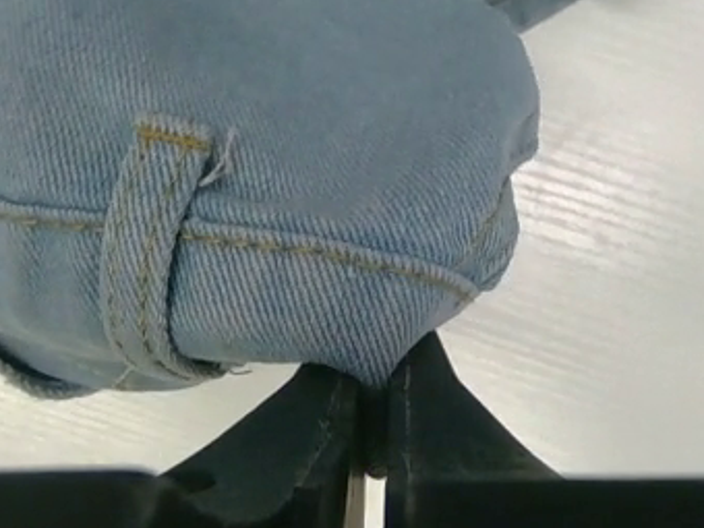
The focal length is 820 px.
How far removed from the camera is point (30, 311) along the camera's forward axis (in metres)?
0.12

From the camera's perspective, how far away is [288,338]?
11.3cm

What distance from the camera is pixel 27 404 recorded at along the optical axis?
26.7cm

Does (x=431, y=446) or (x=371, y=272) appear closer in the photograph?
(x=431, y=446)

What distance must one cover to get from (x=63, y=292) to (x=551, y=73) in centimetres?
18.5

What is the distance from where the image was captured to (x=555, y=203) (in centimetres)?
26.2

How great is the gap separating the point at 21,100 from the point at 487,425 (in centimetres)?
7.8

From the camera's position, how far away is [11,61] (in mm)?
117

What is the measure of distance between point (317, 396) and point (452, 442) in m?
0.02

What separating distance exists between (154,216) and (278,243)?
1.7 cm

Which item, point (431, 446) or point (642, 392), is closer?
point (431, 446)

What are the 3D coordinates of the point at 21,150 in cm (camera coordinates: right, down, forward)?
(-4.6, -1.6, 11.6)

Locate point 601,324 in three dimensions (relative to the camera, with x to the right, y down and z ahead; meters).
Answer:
(0.083, 0.020, 0.267)

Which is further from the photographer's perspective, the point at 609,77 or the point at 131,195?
the point at 609,77

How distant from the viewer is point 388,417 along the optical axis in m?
0.09

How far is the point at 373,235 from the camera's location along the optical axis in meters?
0.11

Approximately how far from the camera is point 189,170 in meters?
0.11

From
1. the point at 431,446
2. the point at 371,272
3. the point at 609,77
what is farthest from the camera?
the point at 609,77

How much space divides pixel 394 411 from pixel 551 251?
0.18 metres

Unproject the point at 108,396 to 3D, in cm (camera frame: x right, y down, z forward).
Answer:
(-7.6, 4.2, 26.7)

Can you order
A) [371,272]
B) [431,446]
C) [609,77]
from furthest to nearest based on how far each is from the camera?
[609,77]
[371,272]
[431,446]

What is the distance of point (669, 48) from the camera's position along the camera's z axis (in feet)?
0.84
